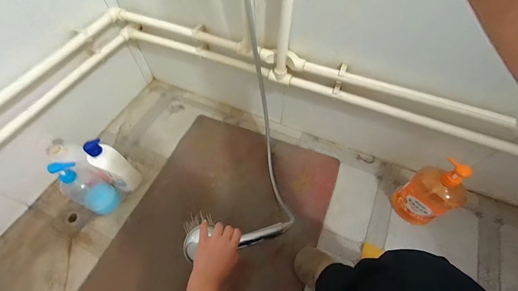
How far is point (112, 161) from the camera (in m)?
0.745
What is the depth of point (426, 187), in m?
0.668
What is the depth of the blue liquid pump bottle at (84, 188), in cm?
73.3
